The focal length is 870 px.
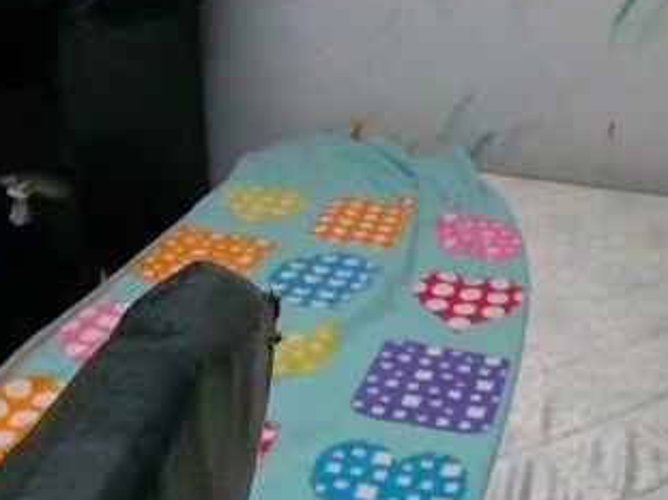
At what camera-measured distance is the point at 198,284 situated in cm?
9.1

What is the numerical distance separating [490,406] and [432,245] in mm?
340

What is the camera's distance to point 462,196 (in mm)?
1245

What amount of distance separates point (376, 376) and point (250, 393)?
77.5 cm

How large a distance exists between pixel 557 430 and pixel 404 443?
14.3 cm

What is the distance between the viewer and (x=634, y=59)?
128.0 centimetres

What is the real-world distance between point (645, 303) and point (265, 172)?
1.930 ft

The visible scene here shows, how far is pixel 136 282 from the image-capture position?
3.346 feet

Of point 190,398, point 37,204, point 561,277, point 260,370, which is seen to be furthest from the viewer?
point 37,204

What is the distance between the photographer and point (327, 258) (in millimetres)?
1076

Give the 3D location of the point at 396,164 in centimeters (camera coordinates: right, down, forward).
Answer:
(9.6, -13.0, 133.8)

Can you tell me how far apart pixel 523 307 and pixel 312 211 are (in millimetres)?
342

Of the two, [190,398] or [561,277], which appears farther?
[561,277]

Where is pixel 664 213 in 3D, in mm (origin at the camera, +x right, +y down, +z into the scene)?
(486, -54, 1242)

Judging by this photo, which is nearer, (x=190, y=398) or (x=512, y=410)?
(x=190, y=398)

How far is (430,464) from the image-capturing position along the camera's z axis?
2.426ft

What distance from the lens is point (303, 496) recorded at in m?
0.707

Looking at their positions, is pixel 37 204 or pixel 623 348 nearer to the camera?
pixel 623 348

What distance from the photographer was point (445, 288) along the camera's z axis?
1023 mm

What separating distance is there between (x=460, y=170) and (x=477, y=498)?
704 mm

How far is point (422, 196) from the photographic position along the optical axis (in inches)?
48.83

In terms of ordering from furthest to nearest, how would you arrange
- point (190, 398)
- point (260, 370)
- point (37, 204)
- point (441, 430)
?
1. point (37, 204)
2. point (441, 430)
3. point (260, 370)
4. point (190, 398)

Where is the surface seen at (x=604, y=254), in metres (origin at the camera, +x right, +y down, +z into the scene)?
(0.355, 0.005, 1.119)
